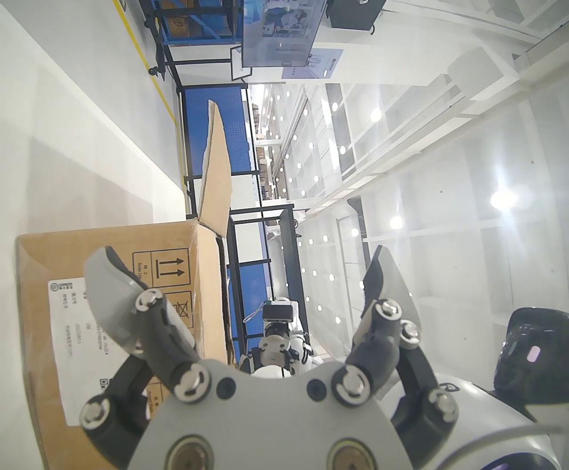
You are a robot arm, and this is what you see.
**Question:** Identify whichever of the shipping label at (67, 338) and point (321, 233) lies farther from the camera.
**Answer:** Point (321, 233).

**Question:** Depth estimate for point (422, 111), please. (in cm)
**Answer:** Approx. 381.1cm.

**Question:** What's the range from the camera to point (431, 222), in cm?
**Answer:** Approx. 410.2cm.

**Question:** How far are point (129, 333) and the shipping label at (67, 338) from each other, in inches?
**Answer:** Approx. 6.1in.

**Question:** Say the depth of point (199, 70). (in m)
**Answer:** Approx. 2.901m.

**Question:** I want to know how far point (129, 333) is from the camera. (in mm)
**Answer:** Approx. 79mm.

